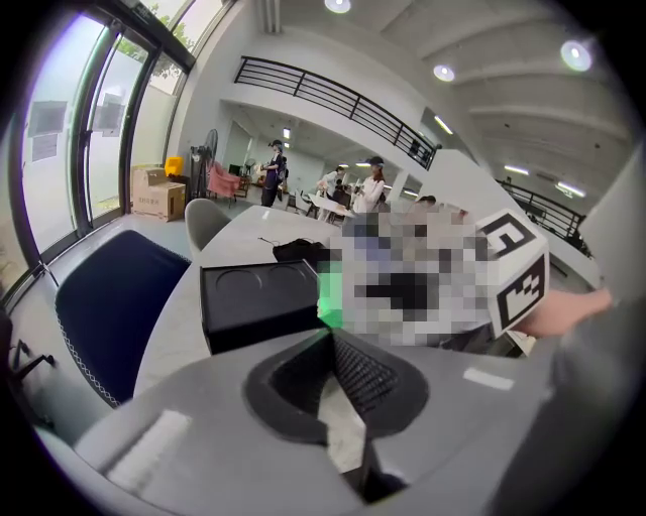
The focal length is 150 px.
Measure how far the spot at <322, 154> and the spot at <251, 137> are from each other. (in feet) 7.7 feet
Distance of the spot at <222, 314> from the lens in feet? 0.6 feet
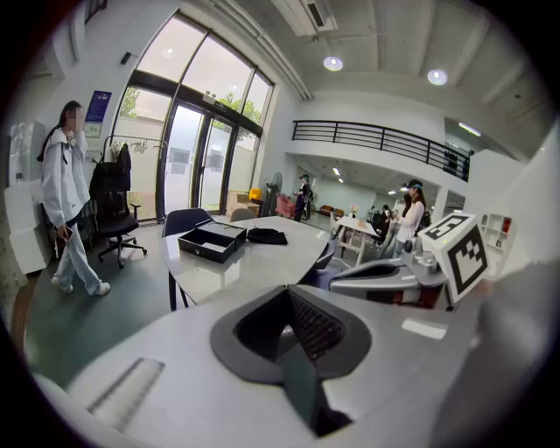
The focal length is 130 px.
Measure how far the spot at <226, 118> and the spot at <391, 177> are from each other. (in feet) 15.2 feet
Distance of the spot at <184, 178> from the lens in feet? 7.2 feet
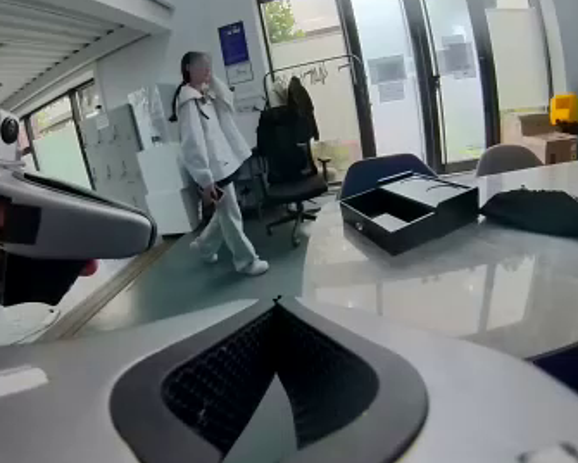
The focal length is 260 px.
Measure how far the spot at <459, 9> and the spot at <473, 120> are from each other. (in feet) 4.1 feet
Distance of the spot at <176, 132> from the lens in feet? 8.7 feet
